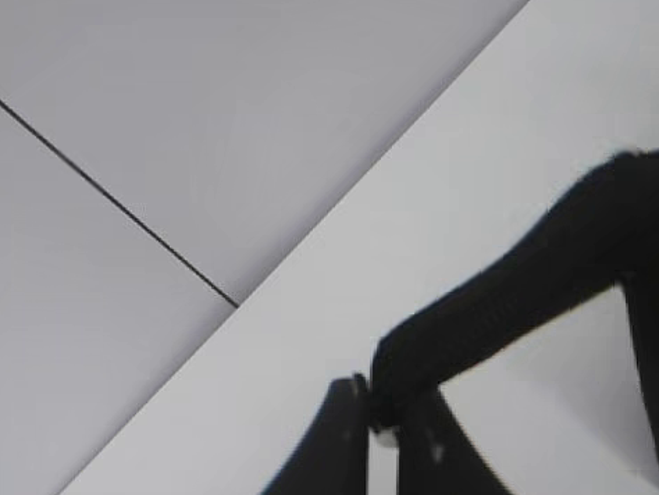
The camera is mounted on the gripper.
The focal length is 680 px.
Input: Tell me how far into the scene the spot at pixel (96,367) sits, measured from the camera.
Output: About 0.503 m
Input: So how far away from us is the spot at pixel (269,28) in this picture?
Output: About 0.473 m
Input: Quick one: depth of the spot at pixel (355,71)?
Output: About 0.522 m
